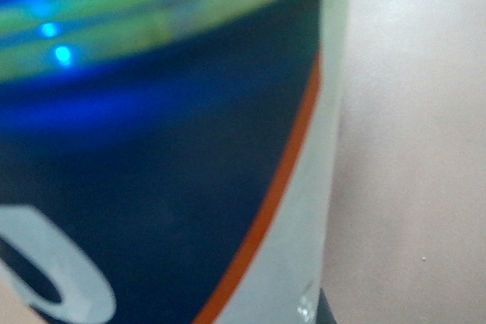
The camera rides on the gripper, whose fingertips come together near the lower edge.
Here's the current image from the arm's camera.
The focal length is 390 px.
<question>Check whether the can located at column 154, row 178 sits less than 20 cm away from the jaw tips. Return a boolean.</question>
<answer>true</answer>
